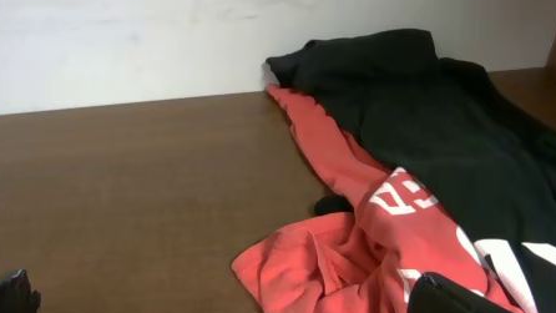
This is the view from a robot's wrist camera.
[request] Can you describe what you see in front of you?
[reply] Rumpled red and black fabric with some white markings lies on a brown surface in front of a plain white wall.
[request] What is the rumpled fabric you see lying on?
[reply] A brown, flat surface.
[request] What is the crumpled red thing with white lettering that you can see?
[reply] It is a piece of red cloth, probably a garment, with white print on it.
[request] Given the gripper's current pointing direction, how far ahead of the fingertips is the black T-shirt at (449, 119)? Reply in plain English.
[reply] Moving straight along its axis, the tool tip reaches the level of the black T-shirt at (449, 119) after 35.6 centimetres.
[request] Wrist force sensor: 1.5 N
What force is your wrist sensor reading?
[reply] My wrist force sensor reads 1.5 N.
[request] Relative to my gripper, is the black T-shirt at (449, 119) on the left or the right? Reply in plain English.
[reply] The side of the gripper that the black T-shirt at (449, 119) is on is the right.
